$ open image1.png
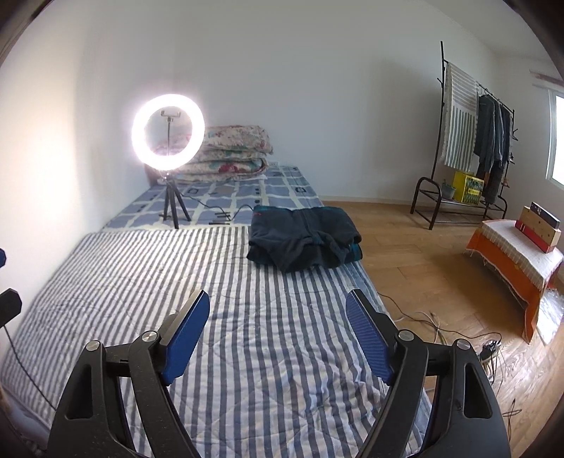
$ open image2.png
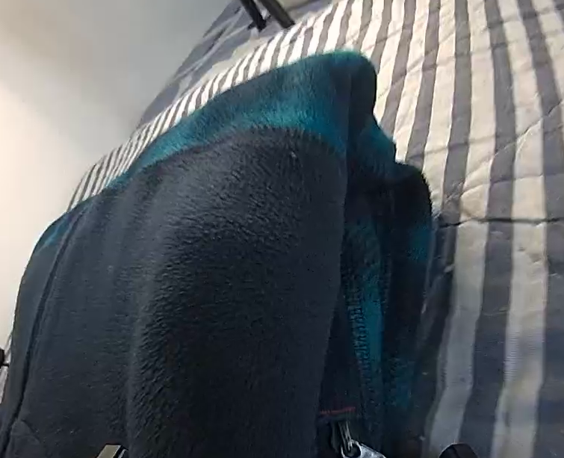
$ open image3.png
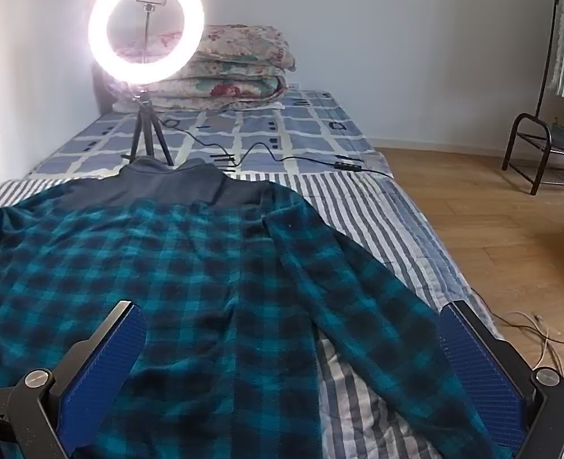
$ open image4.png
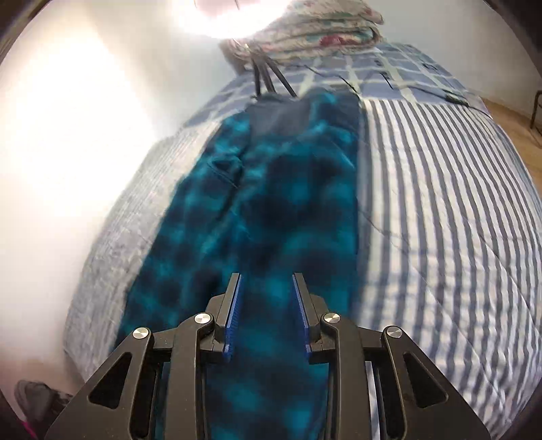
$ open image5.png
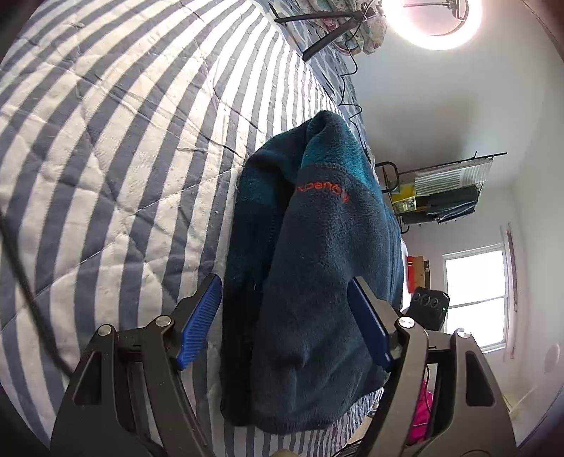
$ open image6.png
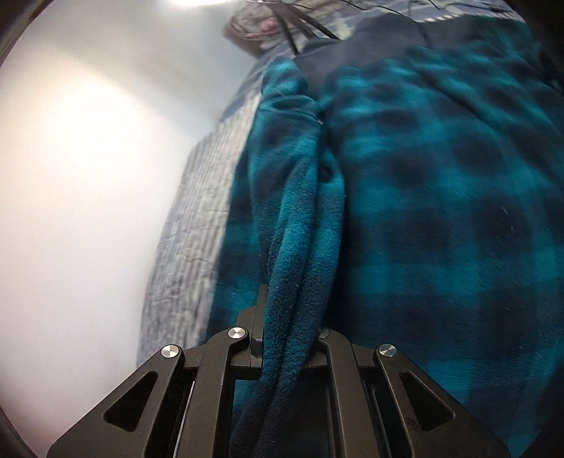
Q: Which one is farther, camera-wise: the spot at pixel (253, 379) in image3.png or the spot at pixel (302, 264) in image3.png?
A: The spot at pixel (302, 264) in image3.png
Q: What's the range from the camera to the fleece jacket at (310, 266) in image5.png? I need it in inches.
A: 4.4 inches
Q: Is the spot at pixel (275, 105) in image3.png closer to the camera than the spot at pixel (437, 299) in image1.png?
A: Nope
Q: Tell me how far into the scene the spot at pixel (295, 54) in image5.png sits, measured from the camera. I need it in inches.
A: 13.3 inches
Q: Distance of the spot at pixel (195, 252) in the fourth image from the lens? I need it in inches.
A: 9.9 inches
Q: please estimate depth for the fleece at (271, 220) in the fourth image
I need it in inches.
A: 9.2 inches
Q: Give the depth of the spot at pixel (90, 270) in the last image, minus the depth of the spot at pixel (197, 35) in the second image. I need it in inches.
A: -25.1 inches
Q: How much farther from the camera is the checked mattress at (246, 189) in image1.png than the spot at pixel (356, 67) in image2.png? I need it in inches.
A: 39.4 inches
